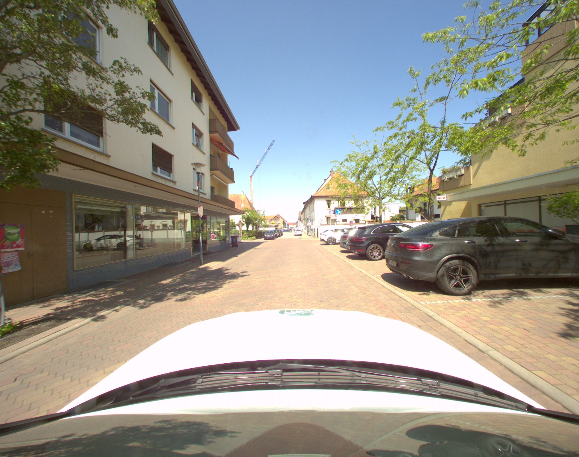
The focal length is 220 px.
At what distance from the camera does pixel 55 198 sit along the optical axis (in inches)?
222

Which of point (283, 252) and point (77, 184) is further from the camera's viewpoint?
point (283, 252)

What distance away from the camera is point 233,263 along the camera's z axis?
34.1 ft

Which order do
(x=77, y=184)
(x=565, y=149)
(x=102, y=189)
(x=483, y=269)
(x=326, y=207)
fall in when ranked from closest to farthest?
1. (x=483, y=269)
2. (x=77, y=184)
3. (x=102, y=189)
4. (x=565, y=149)
5. (x=326, y=207)

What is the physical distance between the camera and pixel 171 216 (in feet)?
37.2

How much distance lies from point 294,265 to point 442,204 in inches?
694

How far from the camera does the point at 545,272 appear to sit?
4425 mm

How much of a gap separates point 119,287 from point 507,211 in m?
20.2

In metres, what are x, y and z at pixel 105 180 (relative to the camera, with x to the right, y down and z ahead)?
(-5.56, -1.37, 6.41)

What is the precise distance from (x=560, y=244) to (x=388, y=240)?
3198 mm

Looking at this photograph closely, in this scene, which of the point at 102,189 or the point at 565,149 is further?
the point at 565,149

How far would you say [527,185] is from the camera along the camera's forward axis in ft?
34.0

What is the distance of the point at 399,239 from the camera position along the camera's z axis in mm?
5118

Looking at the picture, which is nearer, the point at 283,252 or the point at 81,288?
the point at 81,288

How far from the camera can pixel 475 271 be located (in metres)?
4.56

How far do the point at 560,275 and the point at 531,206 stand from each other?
11539 millimetres

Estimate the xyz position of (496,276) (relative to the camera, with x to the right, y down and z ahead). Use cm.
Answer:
(427, 103, 457)

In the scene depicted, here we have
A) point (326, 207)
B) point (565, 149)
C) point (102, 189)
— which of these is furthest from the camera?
point (326, 207)

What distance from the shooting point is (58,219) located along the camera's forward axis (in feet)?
18.6

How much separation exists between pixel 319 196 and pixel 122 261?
29935 mm

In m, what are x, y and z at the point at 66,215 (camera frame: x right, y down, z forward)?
(-6.18, -0.31, 5.88)

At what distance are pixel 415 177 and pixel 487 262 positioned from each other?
15.6 metres

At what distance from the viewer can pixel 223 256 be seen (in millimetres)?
13205
